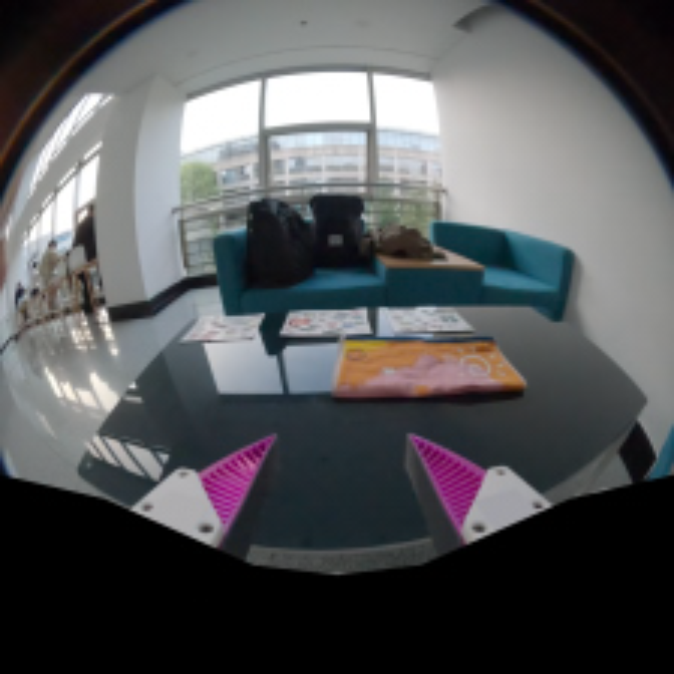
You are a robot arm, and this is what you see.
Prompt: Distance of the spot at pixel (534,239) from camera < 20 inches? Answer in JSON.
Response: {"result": false}

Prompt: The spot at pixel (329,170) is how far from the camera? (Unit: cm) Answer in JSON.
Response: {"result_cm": 260.3}

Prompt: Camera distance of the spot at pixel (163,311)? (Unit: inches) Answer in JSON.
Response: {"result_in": 90.8}

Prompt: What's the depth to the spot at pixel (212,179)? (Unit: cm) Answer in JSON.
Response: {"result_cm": 254.1}

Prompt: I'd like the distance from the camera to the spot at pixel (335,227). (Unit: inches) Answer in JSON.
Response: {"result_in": 53.4}

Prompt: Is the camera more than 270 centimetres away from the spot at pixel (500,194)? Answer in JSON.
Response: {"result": false}

